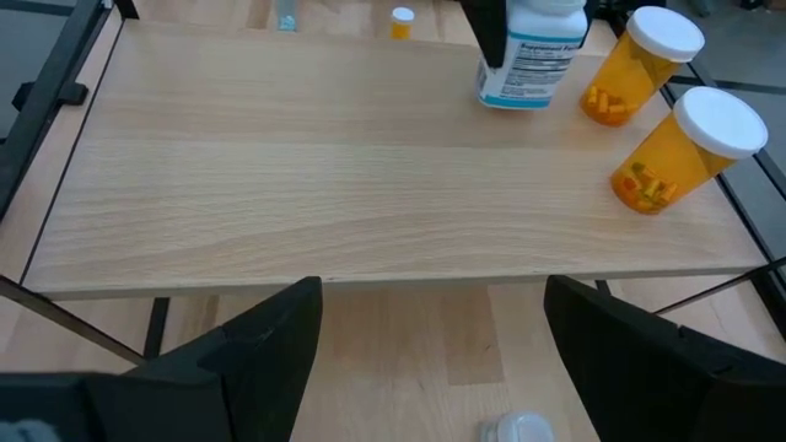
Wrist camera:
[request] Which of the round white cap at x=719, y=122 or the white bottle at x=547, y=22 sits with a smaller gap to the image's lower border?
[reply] the round white cap
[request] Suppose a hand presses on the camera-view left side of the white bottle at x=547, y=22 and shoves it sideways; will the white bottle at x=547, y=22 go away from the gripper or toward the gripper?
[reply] away from the gripper
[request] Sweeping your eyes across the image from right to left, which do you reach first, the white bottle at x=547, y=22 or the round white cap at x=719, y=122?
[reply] the round white cap
